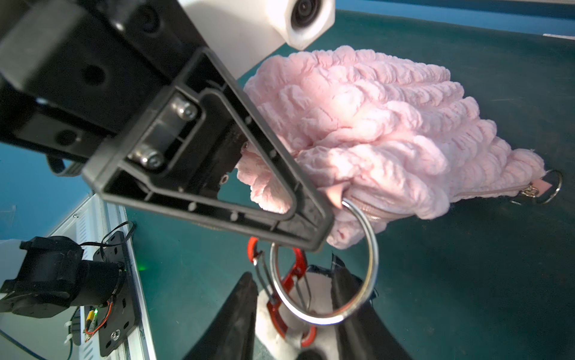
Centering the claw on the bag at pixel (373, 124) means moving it 5 cm to the right and 6 cm up.
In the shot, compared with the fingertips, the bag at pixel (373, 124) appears higher.
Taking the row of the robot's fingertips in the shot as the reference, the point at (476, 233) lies above it.
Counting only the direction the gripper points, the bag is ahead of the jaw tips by 5 cm.
